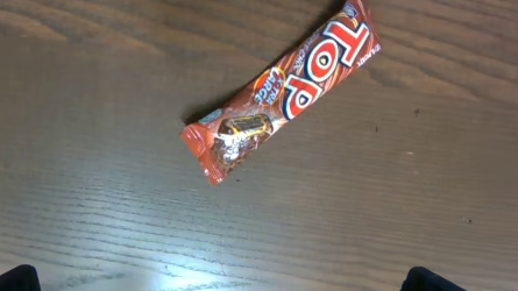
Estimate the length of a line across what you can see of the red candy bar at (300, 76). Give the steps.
Real size ~ 16.7 cm
Opposite edges: (198, 158), (370, 21)
Size in pixels = sqrt((370 - 198)**2 + (158 - 21)**2) = 220 px
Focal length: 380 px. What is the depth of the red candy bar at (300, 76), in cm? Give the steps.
Depth = focal length * real size / size in pixels = 380 * 16.7 / 220 = 28.8 cm
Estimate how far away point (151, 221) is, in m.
0.311
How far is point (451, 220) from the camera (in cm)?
33.7
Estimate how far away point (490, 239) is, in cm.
34.4
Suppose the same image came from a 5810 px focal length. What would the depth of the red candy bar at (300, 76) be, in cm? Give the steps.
Depth = focal length * real size / size in pixels = 5810 * 16.7 / 220 = 441.0 cm
